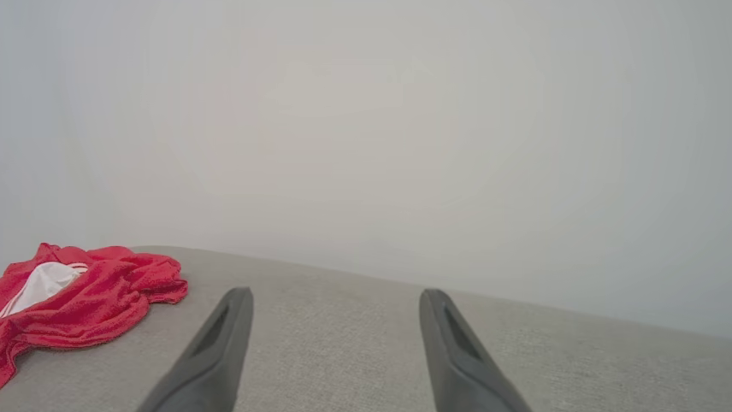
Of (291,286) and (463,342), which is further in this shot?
(291,286)

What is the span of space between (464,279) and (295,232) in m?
0.29

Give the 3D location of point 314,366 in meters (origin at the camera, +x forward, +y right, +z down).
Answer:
(0.316, -0.040, 0.125)

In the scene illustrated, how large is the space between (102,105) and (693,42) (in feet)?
3.01

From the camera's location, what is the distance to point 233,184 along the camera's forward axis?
74.3 centimetres

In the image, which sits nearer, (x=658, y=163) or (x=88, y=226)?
(x=658, y=163)

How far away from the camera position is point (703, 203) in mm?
496

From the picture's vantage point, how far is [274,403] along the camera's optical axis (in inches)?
11.06

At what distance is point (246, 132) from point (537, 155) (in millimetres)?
439

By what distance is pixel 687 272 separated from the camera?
52.0 cm

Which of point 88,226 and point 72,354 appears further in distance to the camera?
point 88,226

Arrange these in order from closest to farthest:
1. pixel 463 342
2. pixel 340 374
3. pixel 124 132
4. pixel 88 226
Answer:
pixel 463 342 → pixel 340 374 → pixel 124 132 → pixel 88 226

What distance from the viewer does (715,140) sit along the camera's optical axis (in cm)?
47.7

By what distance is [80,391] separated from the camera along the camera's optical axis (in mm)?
301

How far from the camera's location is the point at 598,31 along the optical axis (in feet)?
1.61

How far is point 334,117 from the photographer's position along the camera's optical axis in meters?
0.63

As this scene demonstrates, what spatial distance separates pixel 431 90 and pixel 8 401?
554 millimetres

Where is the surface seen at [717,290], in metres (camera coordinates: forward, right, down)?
(0.514, 0.420, 0.101)

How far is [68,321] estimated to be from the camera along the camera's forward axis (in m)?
0.35

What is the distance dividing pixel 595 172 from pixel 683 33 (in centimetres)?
15.7

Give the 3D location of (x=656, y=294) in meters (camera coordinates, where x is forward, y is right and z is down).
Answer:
(0.541, 0.365, 0.112)

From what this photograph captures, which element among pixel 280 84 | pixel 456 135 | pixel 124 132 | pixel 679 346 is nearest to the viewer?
pixel 679 346

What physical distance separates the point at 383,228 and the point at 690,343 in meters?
0.40
